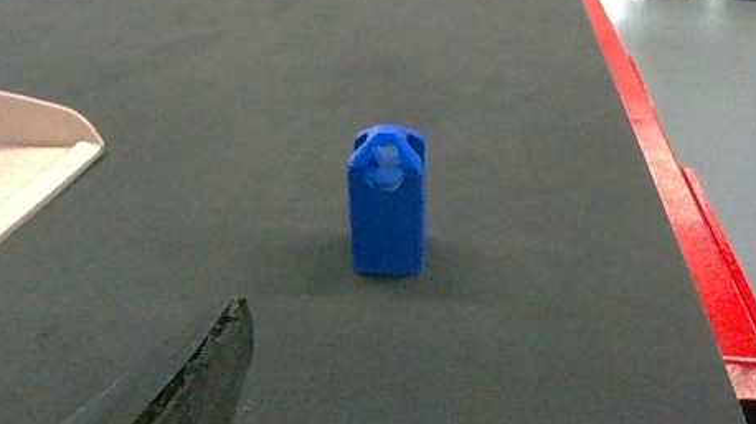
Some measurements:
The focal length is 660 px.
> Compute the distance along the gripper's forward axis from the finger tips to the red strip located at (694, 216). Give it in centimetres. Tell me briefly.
The red strip located at (694, 216): 33.2 centimetres.
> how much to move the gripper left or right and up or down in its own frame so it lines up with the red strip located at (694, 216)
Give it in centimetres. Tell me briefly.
Move 16.5 centimetres right and 22.6 centimetres down.
